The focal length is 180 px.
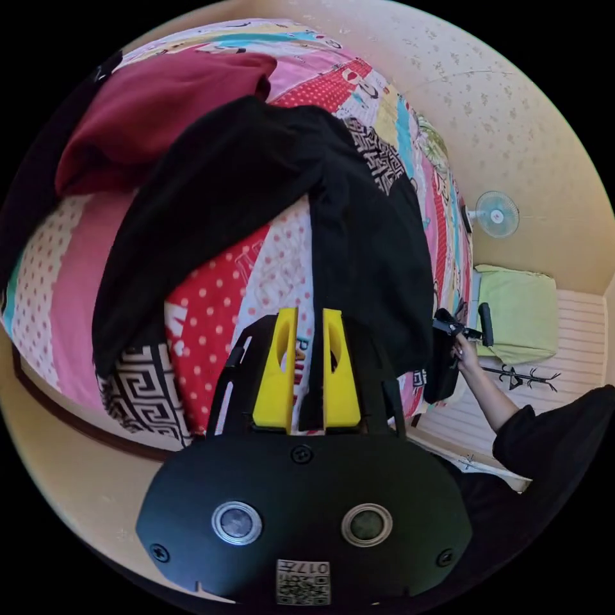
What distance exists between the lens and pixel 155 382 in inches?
5.43

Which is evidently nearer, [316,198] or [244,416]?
[244,416]

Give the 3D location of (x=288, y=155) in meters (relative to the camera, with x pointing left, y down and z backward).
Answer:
(0.032, -0.218, -0.192)

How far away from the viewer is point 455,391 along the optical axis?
2.044 feet

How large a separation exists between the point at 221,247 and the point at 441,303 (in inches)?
28.29

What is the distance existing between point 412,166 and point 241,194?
0.65 meters

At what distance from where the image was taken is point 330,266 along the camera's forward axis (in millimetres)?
257

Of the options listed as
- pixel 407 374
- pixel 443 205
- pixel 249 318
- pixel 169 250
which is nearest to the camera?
pixel 169 250

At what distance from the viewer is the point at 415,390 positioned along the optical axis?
0.49 metres

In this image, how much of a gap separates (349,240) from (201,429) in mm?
341

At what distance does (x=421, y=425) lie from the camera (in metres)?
2.02

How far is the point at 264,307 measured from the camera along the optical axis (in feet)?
0.69

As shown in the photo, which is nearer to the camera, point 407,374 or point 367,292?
point 367,292

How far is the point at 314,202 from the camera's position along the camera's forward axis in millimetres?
236

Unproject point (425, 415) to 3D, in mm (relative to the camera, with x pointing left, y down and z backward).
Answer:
(-1608, 1436, -2025)

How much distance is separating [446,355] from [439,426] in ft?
7.43

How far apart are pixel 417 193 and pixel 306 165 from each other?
1.531 feet

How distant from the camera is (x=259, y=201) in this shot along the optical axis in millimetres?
190

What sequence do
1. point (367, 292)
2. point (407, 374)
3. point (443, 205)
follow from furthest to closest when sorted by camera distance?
point (443, 205)
point (407, 374)
point (367, 292)

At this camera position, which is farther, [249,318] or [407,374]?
[407,374]

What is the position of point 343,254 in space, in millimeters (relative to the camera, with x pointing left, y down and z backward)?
(-48, -89, -259)

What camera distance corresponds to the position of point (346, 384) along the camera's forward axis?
0.246ft

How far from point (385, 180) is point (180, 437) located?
0.61 metres
